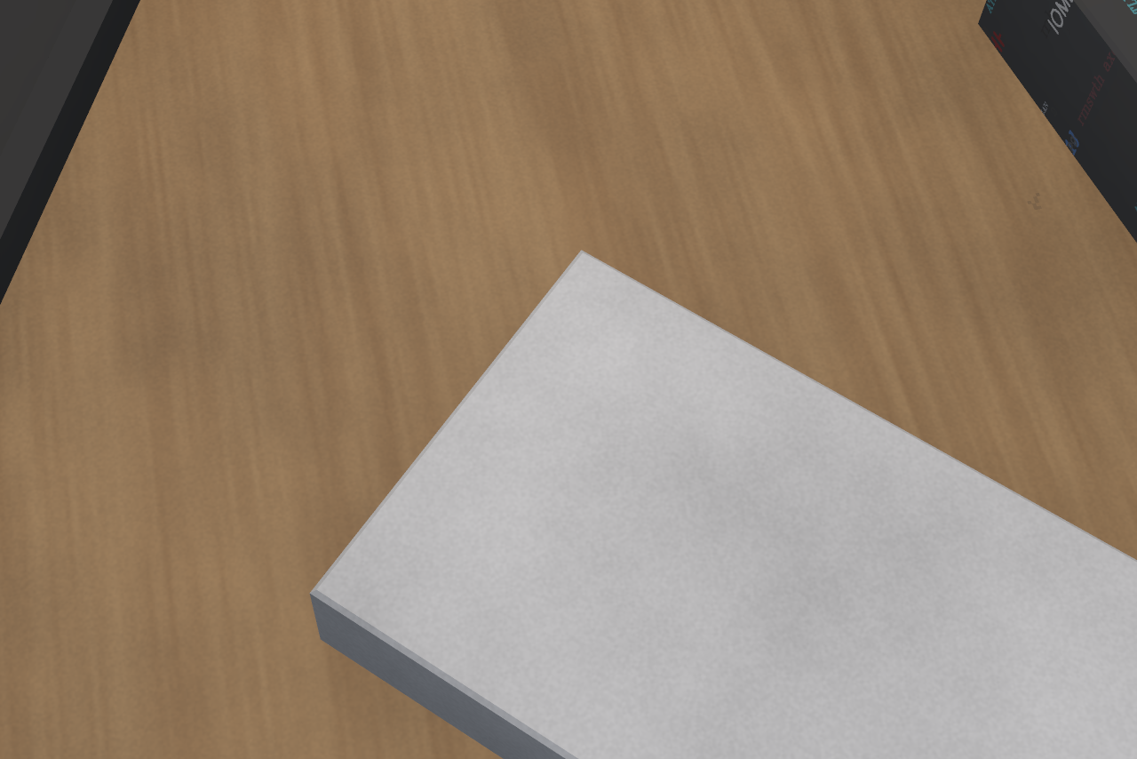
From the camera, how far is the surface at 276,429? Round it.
~29 cm.
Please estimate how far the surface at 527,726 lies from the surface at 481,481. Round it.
~4 cm.
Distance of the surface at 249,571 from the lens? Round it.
~28 cm.
